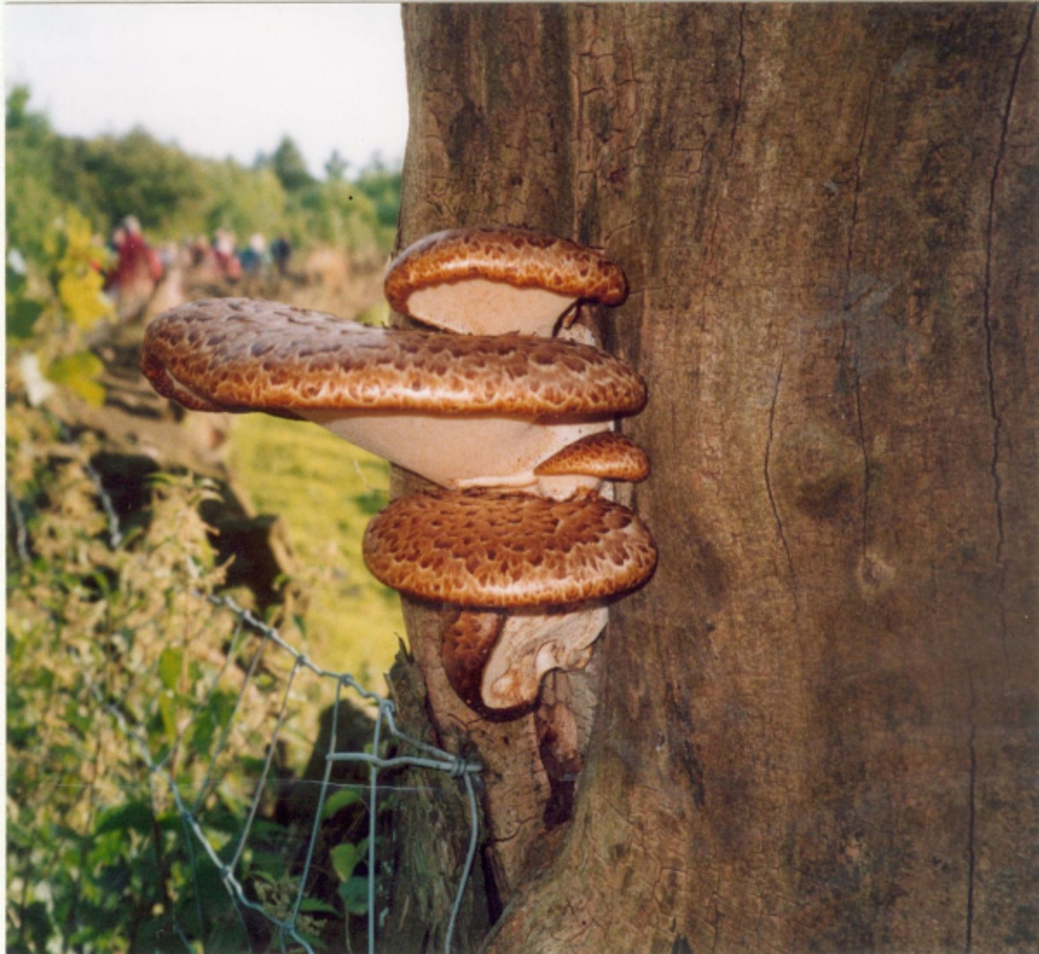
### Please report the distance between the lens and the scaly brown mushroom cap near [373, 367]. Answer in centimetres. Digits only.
78

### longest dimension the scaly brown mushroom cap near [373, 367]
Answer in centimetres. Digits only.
34

